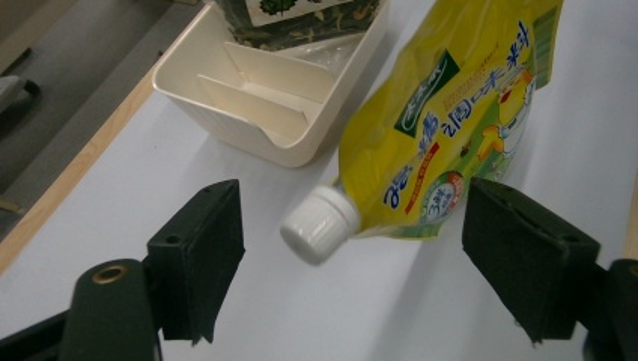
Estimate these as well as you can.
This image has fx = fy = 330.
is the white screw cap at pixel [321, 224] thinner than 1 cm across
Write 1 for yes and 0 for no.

0

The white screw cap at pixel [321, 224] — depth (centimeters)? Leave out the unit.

10.4

